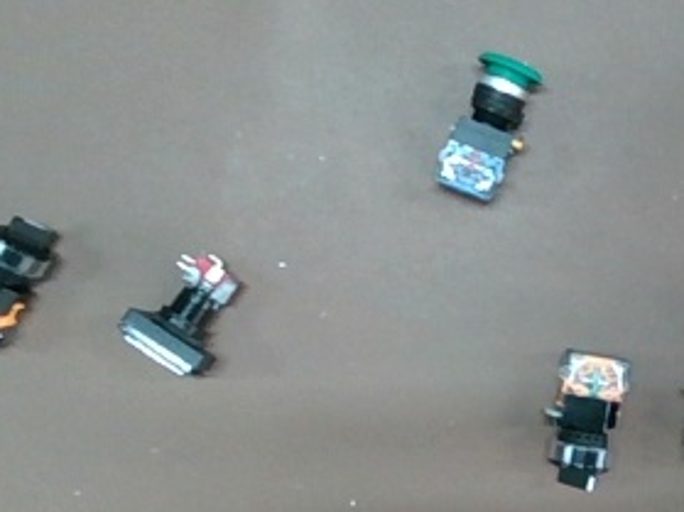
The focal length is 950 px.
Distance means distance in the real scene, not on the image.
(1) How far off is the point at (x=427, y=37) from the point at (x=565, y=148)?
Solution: 100 mm.
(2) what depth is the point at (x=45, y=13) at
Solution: 576 mm.
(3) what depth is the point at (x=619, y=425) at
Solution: 529 mm.
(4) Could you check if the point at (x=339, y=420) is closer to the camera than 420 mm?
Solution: No.
